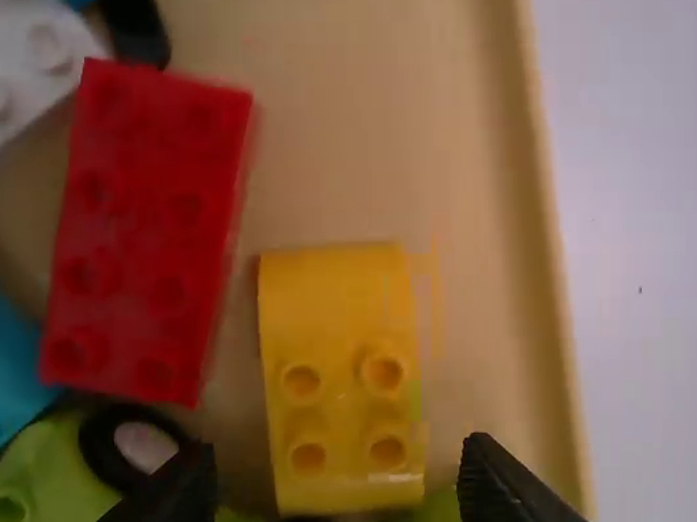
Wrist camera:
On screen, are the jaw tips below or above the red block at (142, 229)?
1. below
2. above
1. below
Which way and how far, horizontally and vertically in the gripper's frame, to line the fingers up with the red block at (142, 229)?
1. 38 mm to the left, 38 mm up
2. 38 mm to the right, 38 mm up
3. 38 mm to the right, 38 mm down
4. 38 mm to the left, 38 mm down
1. 38 mm to the left, 38 mm up
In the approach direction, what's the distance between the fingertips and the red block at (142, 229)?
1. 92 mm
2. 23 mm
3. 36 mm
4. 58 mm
2. 23 mm
